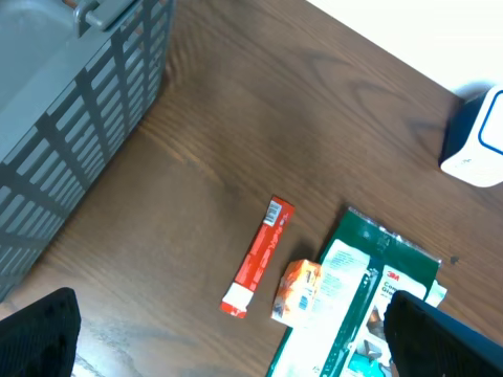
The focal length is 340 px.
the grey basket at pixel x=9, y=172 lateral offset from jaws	Left: 0.13 m.
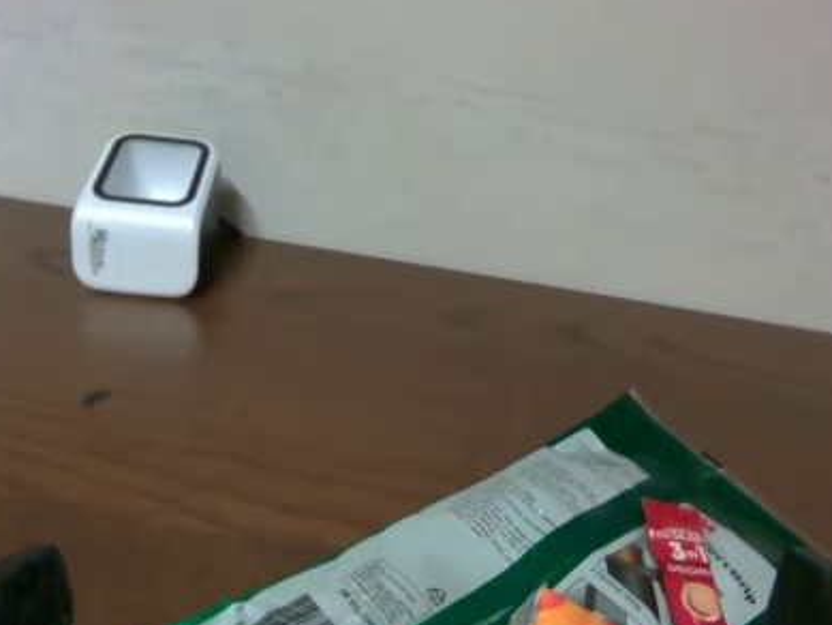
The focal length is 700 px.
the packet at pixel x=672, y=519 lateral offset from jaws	Right: 0.12 m.
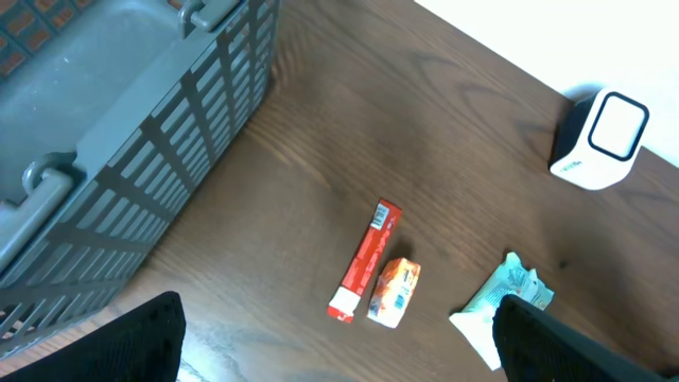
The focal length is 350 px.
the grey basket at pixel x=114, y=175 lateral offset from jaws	Left: 0.13 m.
